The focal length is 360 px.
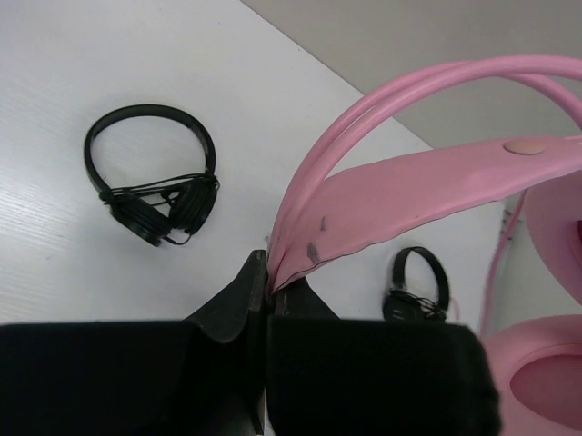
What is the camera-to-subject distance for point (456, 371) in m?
0.031

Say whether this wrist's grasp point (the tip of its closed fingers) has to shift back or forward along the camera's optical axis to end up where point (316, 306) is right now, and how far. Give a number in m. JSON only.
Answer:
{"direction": "back", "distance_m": 0.061}

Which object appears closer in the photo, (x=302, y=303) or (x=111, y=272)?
(x=302, y=303)

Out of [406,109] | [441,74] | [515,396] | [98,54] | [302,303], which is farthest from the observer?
[406,109]

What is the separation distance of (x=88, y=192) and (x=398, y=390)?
46.0 cm

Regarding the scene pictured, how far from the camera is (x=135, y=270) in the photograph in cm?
43.9

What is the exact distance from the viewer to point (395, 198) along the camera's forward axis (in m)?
0.118

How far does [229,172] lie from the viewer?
0.504 metres

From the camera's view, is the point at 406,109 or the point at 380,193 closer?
the point at 380,193

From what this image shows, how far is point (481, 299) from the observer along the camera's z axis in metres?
0.794

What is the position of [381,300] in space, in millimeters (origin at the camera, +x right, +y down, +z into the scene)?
(163, 142, 642)

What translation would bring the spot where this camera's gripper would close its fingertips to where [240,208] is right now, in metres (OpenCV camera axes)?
(-0.066, -0.035, 0.362)

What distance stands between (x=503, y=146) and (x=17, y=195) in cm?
45.0

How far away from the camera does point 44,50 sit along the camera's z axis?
0.397 metres

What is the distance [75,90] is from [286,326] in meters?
0.480

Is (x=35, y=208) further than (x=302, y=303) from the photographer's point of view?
Yes

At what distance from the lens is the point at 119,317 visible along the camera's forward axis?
0.429 meters

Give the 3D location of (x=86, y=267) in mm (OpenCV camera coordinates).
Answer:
(-238, 54, 413)

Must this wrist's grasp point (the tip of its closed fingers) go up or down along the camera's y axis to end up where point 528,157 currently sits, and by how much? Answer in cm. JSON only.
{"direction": "up", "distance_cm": 3.8}

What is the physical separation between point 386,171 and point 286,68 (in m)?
0.482

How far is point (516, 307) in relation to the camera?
0.834 metres

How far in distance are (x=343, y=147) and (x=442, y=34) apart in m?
0.443

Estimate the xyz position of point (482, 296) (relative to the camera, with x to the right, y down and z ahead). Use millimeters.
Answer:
(430, 169, 796)

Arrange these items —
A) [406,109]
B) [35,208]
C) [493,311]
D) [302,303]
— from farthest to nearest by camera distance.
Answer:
[493,311]
[406,109]
[35,208]
[302,303]

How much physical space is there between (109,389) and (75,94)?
18.70 inches

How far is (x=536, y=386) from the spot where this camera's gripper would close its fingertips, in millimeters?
150

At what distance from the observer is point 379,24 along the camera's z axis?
47.7 cm
